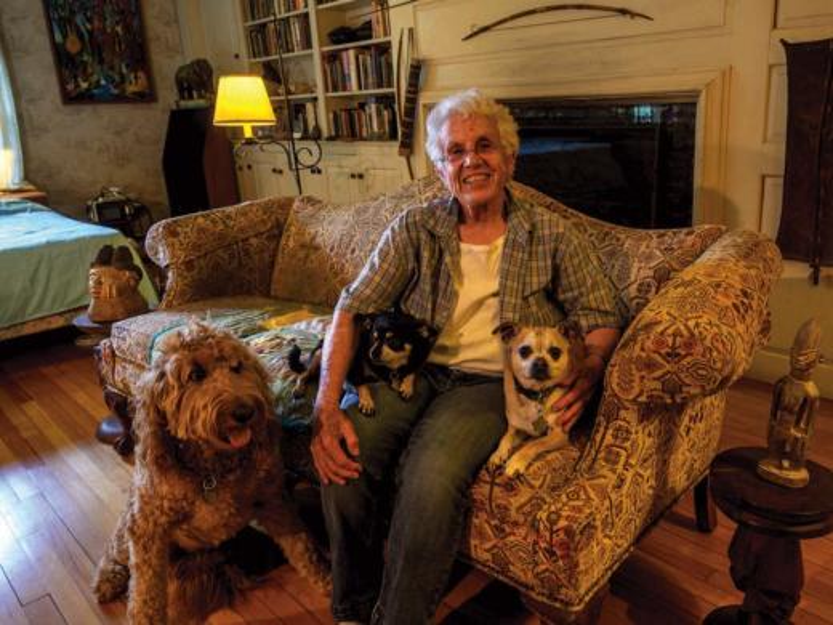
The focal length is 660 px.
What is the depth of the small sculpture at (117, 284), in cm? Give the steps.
Opposite edges: (111, 244), (111, 323)
Actual size: about 28.5 cm
Size in the image = 323 - 244 = 79 px
Depth = focal length * actual size / size in the image = 660 * 28.5 / 79 = 238.1 cm
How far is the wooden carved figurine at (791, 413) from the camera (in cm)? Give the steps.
Opposite edges: (811, 319), (788, 487)
Actual size: about 30.3 cm
Size in the image = sqrt((811 - 788)^2 + (487 - 319)^2) = 170 px
Depth = focal length * actual size / size in the image = 660 * 30.3 / 170 = 117.6 cm
